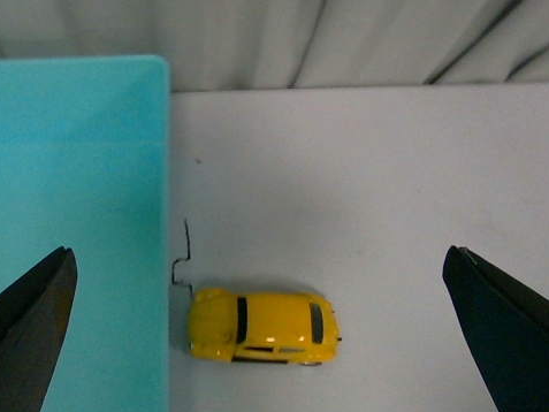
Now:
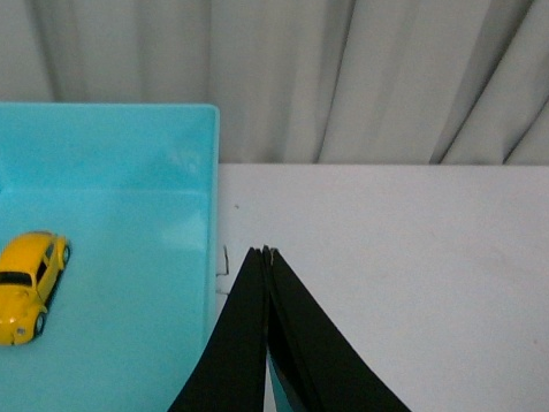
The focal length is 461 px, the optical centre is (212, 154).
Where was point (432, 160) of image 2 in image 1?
[426, 80]
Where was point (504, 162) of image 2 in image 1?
[508, 80]
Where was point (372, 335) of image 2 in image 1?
[341, 327]
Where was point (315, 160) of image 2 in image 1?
[292, 84]
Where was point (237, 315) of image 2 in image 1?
on the gripper
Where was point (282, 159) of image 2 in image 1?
[252, 84]
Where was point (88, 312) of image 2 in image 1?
hidden
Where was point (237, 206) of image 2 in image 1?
[198, 159]
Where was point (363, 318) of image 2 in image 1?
[333, 306]
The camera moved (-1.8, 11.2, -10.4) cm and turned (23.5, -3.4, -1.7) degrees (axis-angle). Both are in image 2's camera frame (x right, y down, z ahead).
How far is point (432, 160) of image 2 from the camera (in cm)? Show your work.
Same point in image 1: (426, 80)
Lens distortion: small
Corrected for the turn = (426, 80) rotated by (-23.5, 3.4, 1.7) degrees = (465, 280)
Disparity in y = 280 - 160 = 120 px
Pixels from centre = 280 - 154 = 126 px
Depth = (focal length · move down - pixels from centre · move ahead) / disparity = (461 · 11.2 - 126 · (-10.4)) / 120 = (5163.2 - (-1310.4)) / 120 = 6473.6 / 120 = 53.9 cm
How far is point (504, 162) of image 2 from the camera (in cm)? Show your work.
Same point in image 1: (508, 80)
Lens distortion: small
Corrected for the turn = (508, 80) rotated by (-23.5, 3.4, 1.7) degrees = (555, 283)
Disparity in y = 283 - 162 = 121 px
Pixels from centre = 283 - 154 = 129 px
Depth = (focal length · move down - pixels from centre · move ahead) / disparity = (461 · 11.2 - 129 · (-10.4)) / 121 = (5163.2 - (-1341.6)) / 121 = 6504.8 / 121 = 53.8 cm
